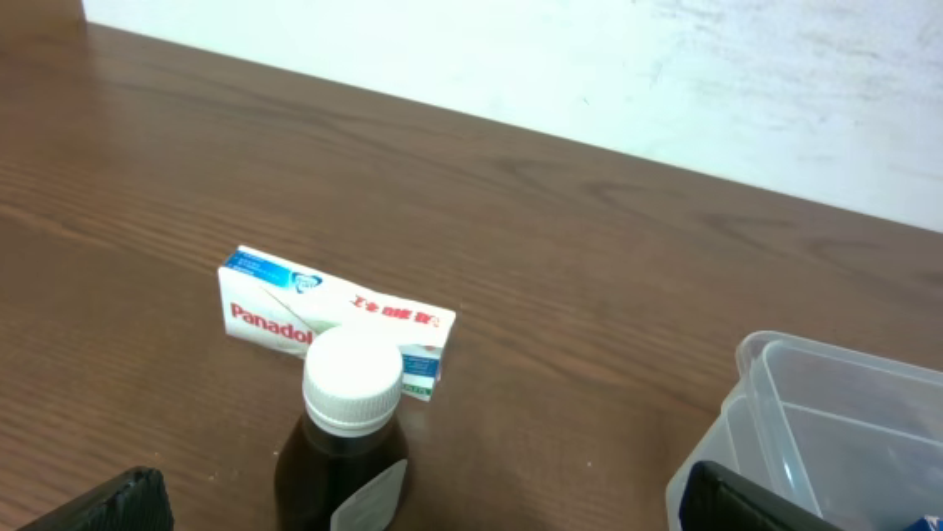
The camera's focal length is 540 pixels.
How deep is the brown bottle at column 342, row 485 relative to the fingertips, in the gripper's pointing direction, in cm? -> 6.4
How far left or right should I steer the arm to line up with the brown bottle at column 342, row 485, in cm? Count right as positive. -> -2.3
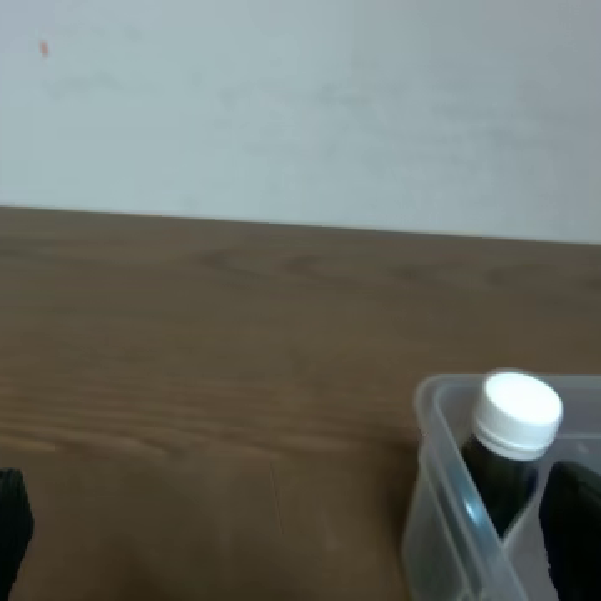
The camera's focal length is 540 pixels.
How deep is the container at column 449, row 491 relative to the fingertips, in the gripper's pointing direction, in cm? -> 7.0
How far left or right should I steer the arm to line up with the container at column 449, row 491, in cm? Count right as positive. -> +6.2
